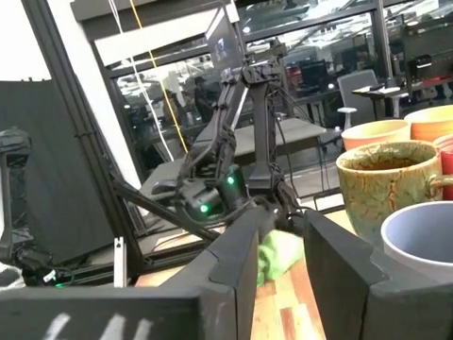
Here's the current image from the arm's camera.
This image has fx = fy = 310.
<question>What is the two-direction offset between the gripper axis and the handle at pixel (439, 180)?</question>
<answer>6.1 inches to the right and 1.9 inches down</answer>
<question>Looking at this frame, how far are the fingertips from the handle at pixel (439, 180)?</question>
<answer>8.9 inches</answer>
